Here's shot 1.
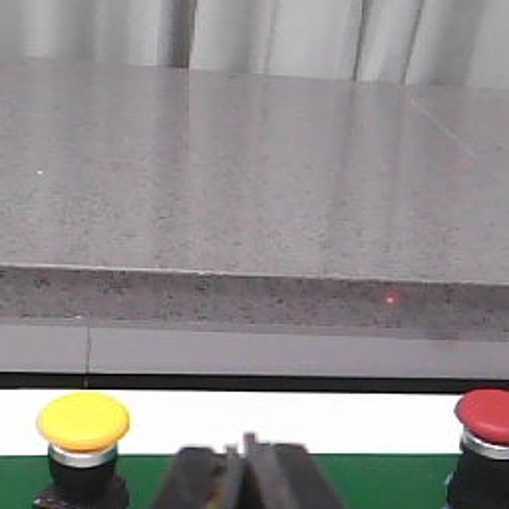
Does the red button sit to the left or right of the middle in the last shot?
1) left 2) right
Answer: 2)
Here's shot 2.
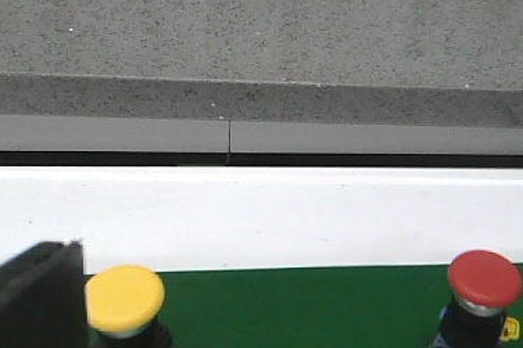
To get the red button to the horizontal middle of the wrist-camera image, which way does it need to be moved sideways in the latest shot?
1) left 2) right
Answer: 1)
